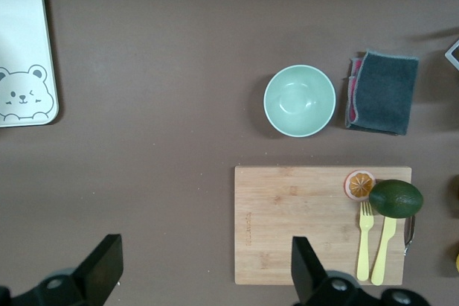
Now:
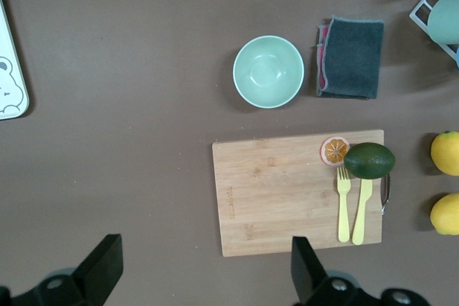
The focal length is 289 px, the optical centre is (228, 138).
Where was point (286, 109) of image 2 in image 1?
[313, 139]
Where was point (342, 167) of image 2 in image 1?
[366, 203]
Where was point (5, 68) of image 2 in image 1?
[40, 76]
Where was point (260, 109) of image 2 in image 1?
[287, 137]
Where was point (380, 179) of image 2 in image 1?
[405, 219]
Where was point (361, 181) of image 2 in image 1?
[385, 218]
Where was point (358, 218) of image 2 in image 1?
[379, 257]
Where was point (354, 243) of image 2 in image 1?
[373, 282]
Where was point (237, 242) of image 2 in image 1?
[251, 270]
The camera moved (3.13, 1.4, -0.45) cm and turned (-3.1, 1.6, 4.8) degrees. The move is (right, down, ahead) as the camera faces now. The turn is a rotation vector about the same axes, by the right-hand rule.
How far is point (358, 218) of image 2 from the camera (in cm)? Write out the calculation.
Same point in image 1: (379, 257)
Lens distortion: small
Without the rotation = (379, 257) rotated by (3.1, -1.6, -4.8) degrees = (375, 225)
Disparity in x = 375 - 358 = 17 px
Pixels from centre = 375 - 228 = 147 px
Depth = (focal length * move right - pixels from centre * move ahead) / disparity = (289 * 3.13 - 147 * (-0.45)) / 17 = (904.57 - (-66.15)) / 17 = 970.72 / 17 = 57.1 cm
